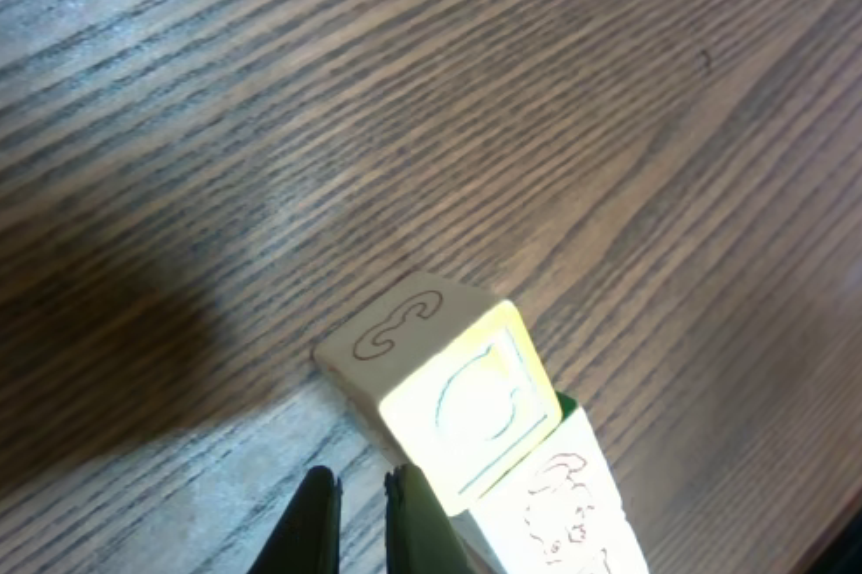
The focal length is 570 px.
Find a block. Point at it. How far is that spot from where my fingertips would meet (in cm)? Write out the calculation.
Where the fingertips would meet: at (351, 496), depth ≈ 9.5 cm
Block: at (431, 361), depth ≈ 9.1 cm
Ahead = object depth - fingertip depth = 9.1 - 9.5 = -0.4 cm
Right of the fingertips ≈ 1.3 cm
Down from the fingertips ≈ -2.3 cm
Straight-line distance = sqrt(ahead^2 + right^2 + down^2) = sqrt((-0.4)^2 + 1.3^2 + (-2.3)^2) = 2.7 cm
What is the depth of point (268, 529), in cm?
11.9
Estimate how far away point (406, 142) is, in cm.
11.4
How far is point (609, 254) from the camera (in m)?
0.14
